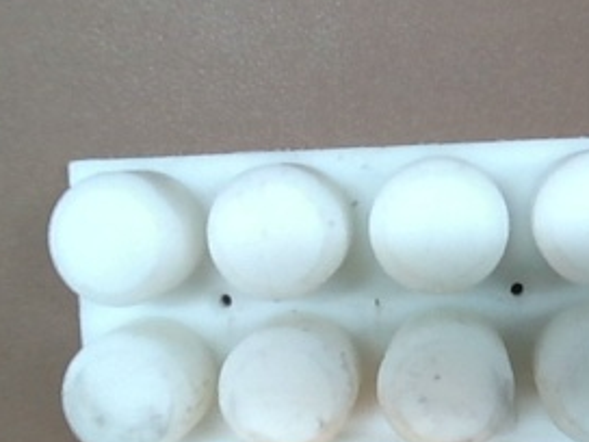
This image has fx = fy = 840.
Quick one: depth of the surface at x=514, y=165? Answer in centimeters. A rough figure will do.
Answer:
17 cm.
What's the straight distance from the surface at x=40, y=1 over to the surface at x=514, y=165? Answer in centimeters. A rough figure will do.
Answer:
11 cm.
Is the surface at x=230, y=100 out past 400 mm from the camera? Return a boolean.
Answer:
False
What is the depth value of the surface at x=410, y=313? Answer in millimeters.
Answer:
177 mm.
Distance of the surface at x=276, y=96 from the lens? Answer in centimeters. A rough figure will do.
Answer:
19 cm.
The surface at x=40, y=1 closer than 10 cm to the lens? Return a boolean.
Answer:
False
